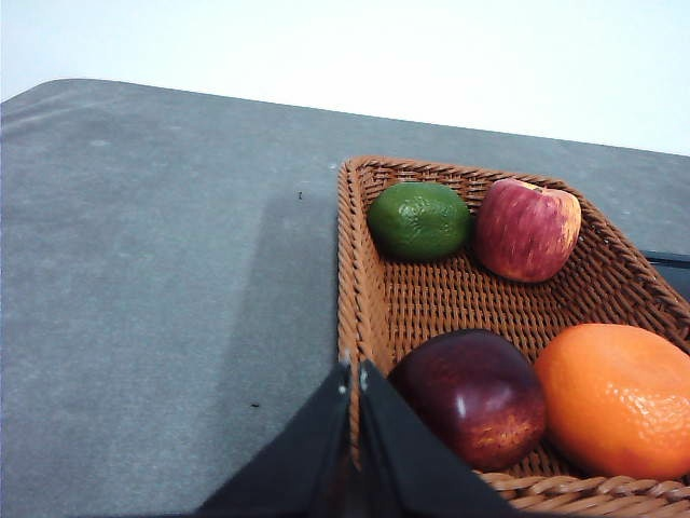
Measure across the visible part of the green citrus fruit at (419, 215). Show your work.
Physical size ~ 5.9 cm
Edges: (419, 181), (419, 261)
Size in pixels = 261 - 181 = 80 px
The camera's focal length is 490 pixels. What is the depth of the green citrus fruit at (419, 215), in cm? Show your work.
Distance from the camera = focal length * physical size / size in pixels = 490 * 5.9 / 80 = 36.1 cm
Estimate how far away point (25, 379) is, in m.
0.249
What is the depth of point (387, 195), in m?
0.352
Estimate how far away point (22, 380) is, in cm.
24.8
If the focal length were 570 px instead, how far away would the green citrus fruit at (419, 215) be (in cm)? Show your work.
Distance from the camera = focal length * physical size / size in pixels = 570 * 5.9 / 80 = 42.0 cm
